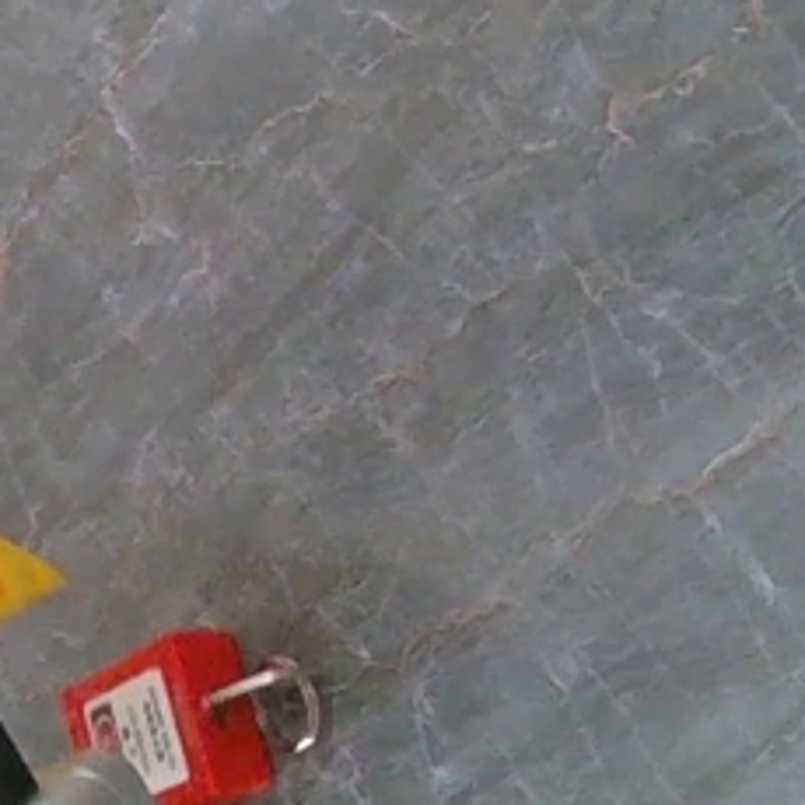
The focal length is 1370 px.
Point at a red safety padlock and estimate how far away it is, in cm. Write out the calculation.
Pixel: (169, 708)
Edge pixels: (154, 645), (238, 798)
Size in the image = √((238 − 154)² + (798 − 645)²) = 175 px
Actual size ≈ 4.0 cm
Distance = focal length × actual size / size in the image = 1370 × 4.0 / 175 = 31.3 cm
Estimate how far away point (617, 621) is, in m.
0.259
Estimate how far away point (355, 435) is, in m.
0.301
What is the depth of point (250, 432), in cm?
32.3
